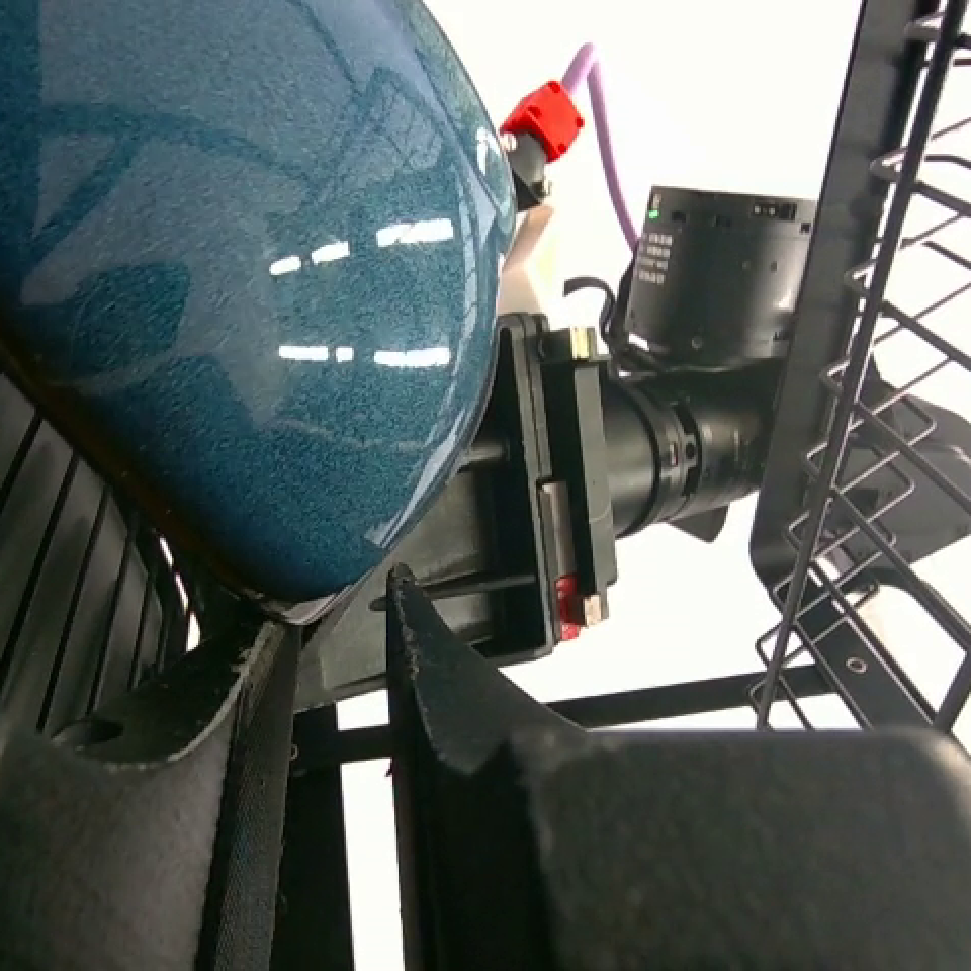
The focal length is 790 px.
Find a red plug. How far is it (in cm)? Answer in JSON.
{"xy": [549, 116], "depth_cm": 22.8}
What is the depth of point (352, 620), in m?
0.208
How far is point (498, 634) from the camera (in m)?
0.222
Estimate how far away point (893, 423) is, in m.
0.272
